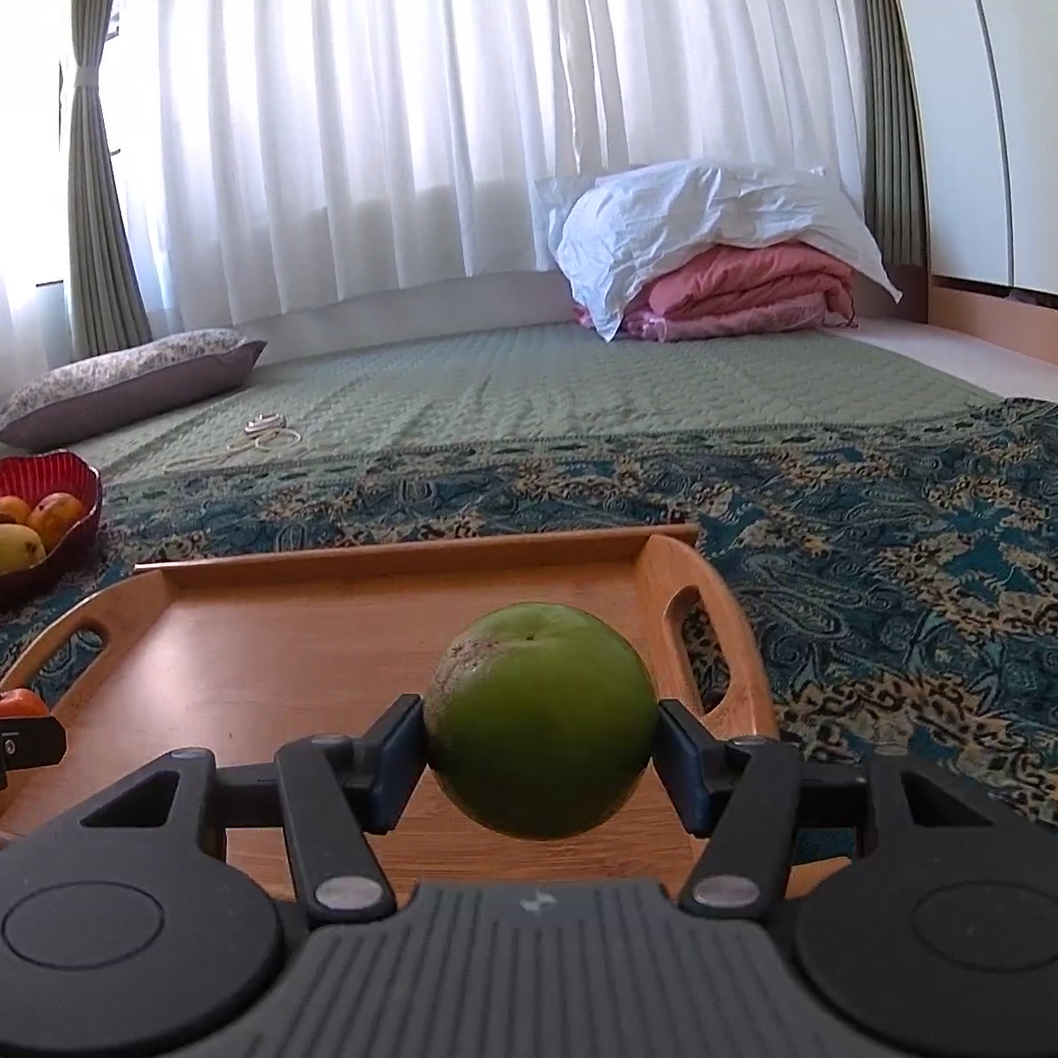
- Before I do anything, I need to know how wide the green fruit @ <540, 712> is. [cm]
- 4.6 centimeters
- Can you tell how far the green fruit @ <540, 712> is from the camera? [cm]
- 11.7 centimeters
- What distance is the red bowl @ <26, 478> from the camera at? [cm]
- 52.0 centimeters
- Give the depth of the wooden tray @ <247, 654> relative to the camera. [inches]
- 12.5 inches
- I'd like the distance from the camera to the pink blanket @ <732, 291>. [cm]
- 120.4 centimeters
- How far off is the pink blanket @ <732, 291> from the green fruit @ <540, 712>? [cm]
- 128.4 centimeters
